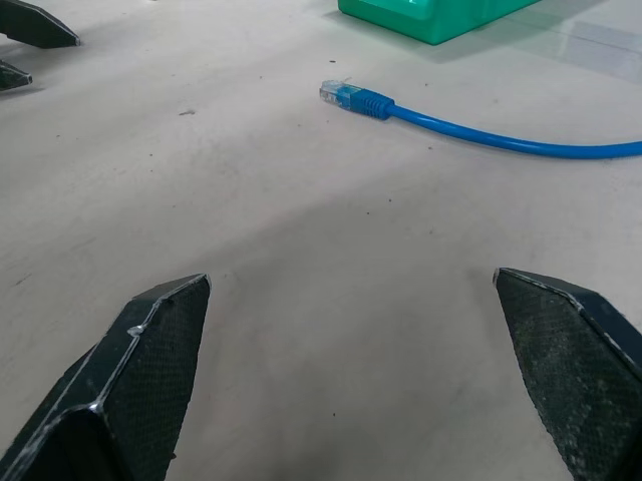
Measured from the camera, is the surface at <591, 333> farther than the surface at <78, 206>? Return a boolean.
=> False
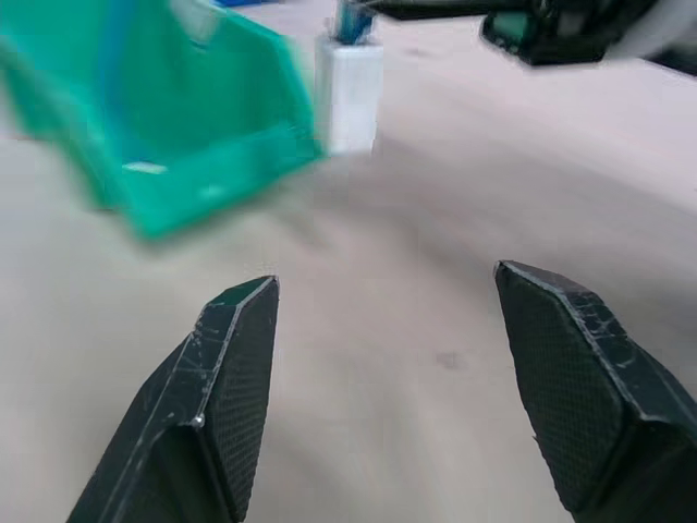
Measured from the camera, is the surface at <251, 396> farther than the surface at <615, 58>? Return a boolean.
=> False
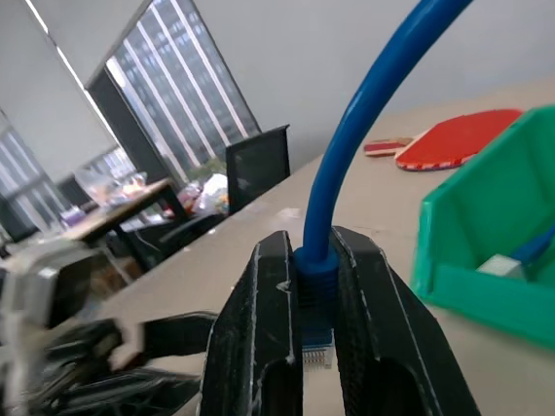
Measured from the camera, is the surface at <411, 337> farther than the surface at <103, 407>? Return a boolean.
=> False
